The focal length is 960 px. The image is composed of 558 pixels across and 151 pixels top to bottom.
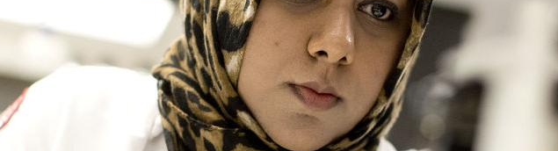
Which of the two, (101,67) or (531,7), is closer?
(531,7)

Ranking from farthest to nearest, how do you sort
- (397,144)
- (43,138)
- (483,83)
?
(397,144)
(483,83)
(43,138)

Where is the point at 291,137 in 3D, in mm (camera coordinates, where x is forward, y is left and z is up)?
(1090, -14, -71)

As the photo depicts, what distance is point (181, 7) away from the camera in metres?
1.38

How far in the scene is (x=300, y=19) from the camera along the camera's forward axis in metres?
1.10

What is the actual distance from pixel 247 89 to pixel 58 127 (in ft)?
0.98

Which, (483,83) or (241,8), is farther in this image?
(483,83)

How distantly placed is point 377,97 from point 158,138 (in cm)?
33

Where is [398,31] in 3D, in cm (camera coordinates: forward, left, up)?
(116, -15, 5)

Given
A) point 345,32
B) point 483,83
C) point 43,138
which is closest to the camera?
point 345,32

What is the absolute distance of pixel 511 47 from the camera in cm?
112

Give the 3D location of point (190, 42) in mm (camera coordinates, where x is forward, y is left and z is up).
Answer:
(1288, 119, 44)

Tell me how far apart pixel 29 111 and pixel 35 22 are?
7.68 ft

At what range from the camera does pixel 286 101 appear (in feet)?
3.54

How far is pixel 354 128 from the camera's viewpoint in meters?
1.19

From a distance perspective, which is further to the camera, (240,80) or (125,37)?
(125,37)

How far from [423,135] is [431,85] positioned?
11.3 inches

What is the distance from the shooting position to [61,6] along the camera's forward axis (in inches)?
133

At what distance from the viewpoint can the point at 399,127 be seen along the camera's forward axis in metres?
3.15

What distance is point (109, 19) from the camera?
11.3 ft

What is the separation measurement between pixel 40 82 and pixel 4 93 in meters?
2.25

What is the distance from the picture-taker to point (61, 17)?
3.46 meters

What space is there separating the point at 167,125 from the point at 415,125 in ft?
6.49
